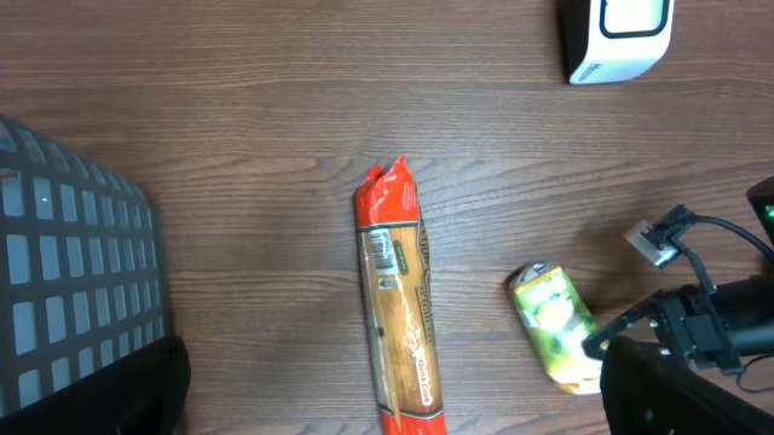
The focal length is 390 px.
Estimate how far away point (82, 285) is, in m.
0.250
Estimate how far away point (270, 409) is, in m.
0.409
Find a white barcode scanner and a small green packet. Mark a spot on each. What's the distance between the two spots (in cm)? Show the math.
White barcode scanner: pixel (617, 29), depth ≈ 39.5 cm
Small green packet: pixel (558, 319), depth ≈ 39.0 cm
Gap across the image ≈ 30.0 cm
Depth gap = 39.5 - 39.0 = 0.5 cm
Straight-line distance = √(gap across the image² + depth gap²) = √(30.0² + 0.5²) = 30.0 cm
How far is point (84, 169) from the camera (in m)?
0.277
